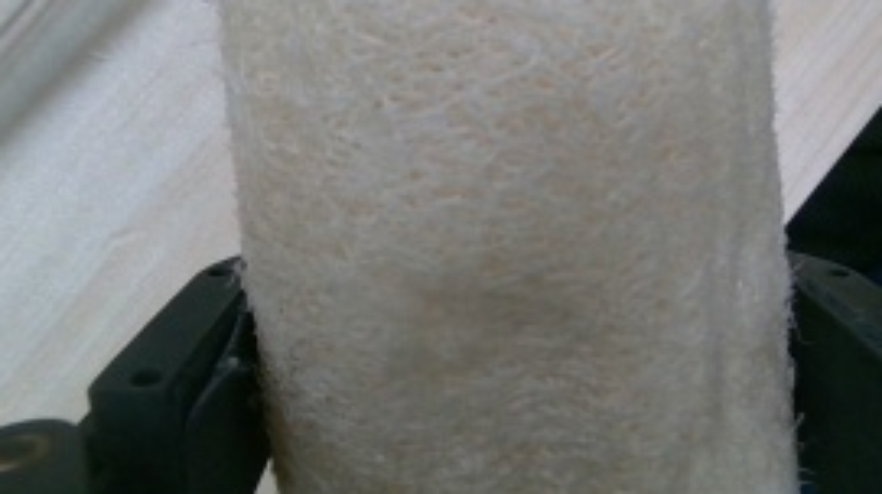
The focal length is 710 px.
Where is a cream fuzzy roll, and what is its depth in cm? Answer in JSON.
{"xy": [496, 30], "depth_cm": 5.9}
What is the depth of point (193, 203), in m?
0.178
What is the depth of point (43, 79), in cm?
16.4
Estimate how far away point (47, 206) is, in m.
0.169
